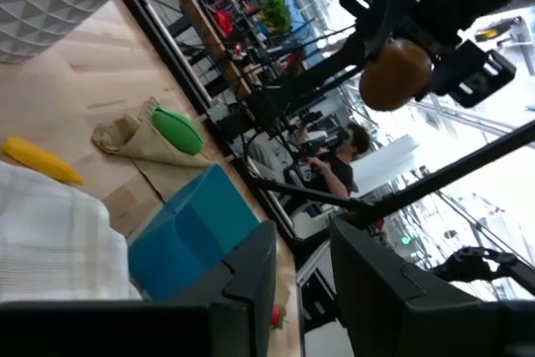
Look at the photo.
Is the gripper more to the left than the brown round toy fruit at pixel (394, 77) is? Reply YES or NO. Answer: YES
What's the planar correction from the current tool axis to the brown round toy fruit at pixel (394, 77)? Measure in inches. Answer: 3.7in to the right / 1.8in up
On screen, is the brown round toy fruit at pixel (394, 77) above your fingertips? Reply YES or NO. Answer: YES
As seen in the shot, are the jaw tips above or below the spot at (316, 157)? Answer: below
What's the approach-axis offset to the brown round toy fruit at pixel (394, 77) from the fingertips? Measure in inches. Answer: 8.3in
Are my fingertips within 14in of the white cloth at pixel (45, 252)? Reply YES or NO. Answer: YES
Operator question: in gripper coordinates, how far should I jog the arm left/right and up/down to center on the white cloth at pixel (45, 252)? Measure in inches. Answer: 6.3in to the left / 2.2in down
